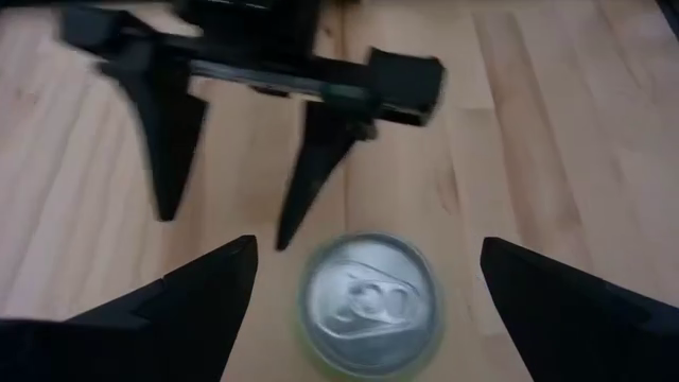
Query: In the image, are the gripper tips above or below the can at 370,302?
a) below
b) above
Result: b
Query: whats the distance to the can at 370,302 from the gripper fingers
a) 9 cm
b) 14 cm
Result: b
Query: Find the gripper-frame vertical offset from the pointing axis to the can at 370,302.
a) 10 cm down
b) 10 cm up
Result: a
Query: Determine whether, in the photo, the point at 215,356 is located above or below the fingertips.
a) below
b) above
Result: a
